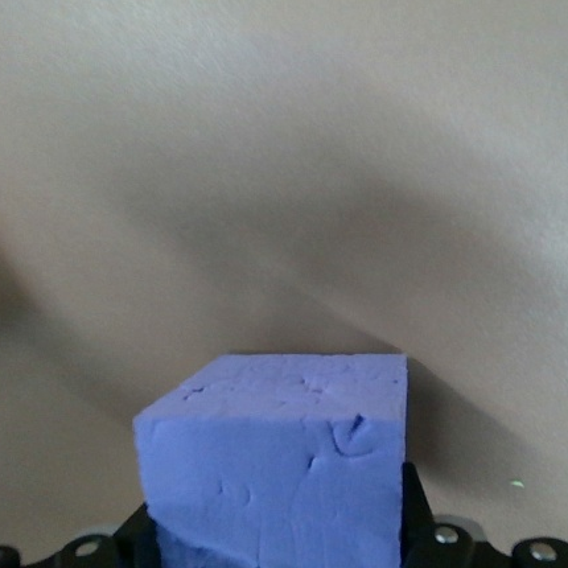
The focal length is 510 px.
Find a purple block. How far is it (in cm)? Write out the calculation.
Location: (272, 456)
Opposite edges: (143, 482), (400, 482)
Apparent size = 400 - 143 = 257 px
Actual size ≈ 6.0 cm
Depth = focal length · actual size / apparent size = 510 · 6.0 / 257 = 11.9 cm
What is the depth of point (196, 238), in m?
0.179
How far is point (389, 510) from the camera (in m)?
0.112
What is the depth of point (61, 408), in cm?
20.2
